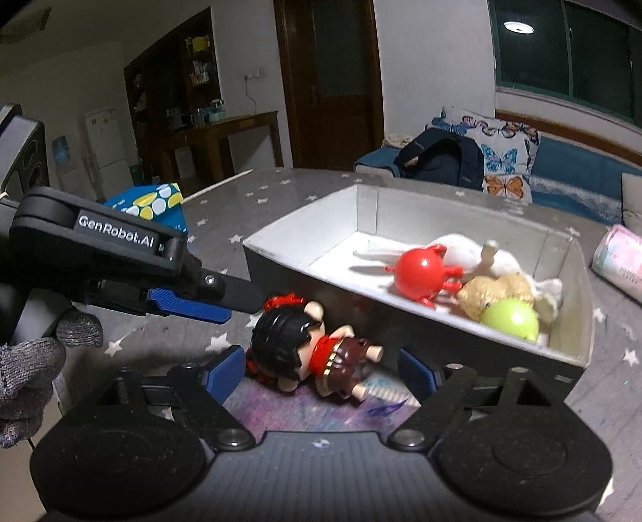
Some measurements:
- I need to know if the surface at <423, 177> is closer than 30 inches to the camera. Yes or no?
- No
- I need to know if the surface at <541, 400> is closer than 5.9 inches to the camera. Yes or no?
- Yes
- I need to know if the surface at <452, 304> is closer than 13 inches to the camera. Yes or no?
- Yes
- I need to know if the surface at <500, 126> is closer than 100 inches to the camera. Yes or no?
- Yes
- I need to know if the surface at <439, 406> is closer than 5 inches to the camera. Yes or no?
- Yes
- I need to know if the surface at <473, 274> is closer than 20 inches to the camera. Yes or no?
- Yes
